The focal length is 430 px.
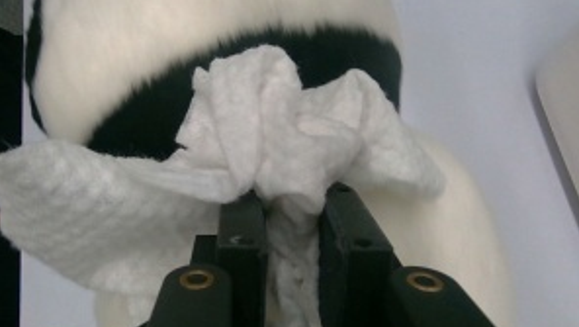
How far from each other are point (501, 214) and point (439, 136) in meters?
0.058

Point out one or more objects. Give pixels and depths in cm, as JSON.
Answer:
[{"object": "crumpled wipe", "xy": [259, 155], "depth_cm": 9.0}]

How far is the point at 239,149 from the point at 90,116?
0.067 m

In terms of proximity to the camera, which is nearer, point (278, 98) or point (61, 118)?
point (278, 98)

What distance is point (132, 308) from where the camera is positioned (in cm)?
9.8

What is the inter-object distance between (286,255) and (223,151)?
0.086ft

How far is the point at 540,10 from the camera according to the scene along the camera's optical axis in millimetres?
349

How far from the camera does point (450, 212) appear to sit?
11.0cm

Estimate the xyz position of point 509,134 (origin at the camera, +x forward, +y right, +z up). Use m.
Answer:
(0.288, 0.139, 0.018)

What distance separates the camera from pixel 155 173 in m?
0.087

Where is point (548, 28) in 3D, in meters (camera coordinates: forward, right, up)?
(0.342, 0.191, 0.100)

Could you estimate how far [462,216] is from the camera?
110 mm

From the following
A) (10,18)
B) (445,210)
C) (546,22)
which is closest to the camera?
(445,210)

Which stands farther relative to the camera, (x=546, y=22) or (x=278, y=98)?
(x=546, y=22)

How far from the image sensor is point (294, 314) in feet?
0.286

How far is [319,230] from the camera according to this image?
0.304 feet

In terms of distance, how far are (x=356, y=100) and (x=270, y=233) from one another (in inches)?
1.38

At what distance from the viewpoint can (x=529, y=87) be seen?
12.20 inches
